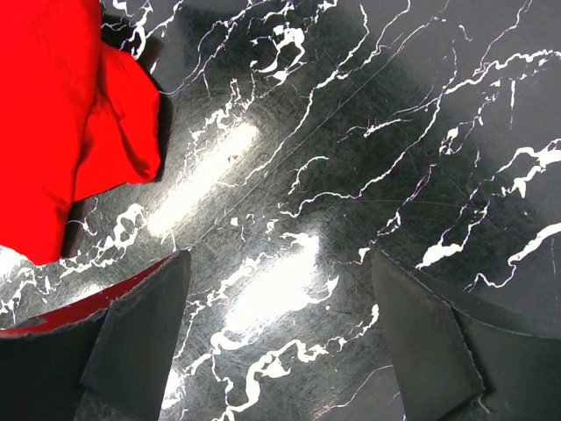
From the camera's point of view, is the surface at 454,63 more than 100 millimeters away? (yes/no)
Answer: yes
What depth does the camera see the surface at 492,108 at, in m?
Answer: 0.232 meters
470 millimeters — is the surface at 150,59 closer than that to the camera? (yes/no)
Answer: yes
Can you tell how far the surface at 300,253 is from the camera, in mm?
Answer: 267 millimeters
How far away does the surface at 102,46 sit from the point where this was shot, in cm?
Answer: 27.4 centimeters
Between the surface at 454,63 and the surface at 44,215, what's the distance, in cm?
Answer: 34.2 centimeters
